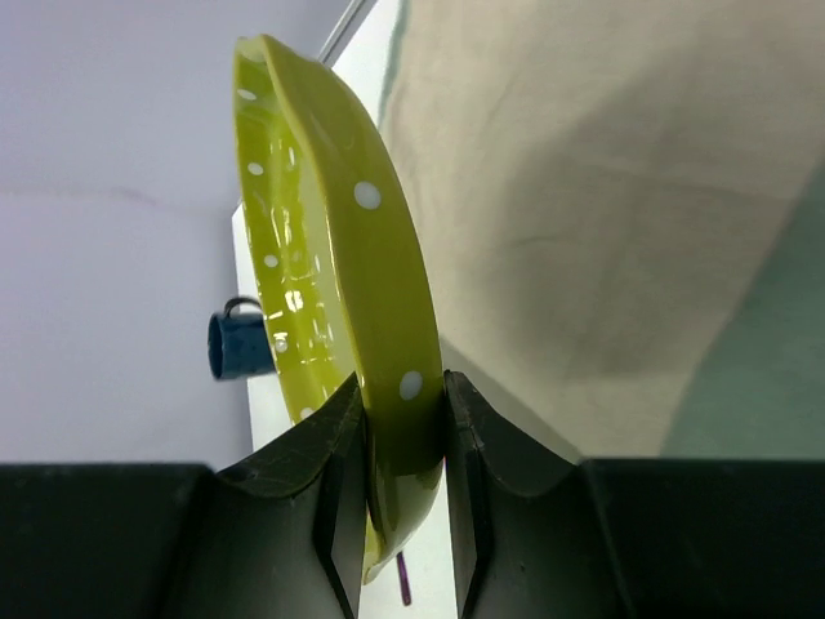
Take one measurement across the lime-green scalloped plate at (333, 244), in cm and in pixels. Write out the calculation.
Actual size ≈ 13.6 cm
Opposite edges: (292, 51), (399, 549)
Apparent size = sqrt((399 - 292)^2 + (549 - 51)^2) = 509 px
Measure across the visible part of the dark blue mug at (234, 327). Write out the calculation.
Actual size ≈ 10.0 cm
Opposite edges: (229, 300), (244, 377)
Apparent size = sqrt((244 - 229)^2 + (377 - 300)^2) = 78 px
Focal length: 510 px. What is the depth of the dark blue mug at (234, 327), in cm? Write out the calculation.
Depth = focal length * actual size / apparent size = 510 * 10.0 / 78 = 65.4 cm
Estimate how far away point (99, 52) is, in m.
0.516
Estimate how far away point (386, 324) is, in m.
0.118
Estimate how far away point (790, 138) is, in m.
0.181
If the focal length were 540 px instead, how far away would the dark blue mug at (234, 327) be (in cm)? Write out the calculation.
Depth = focal length * actual size / apparent size = 540 * 10.0 / 78 = 69.2 cm
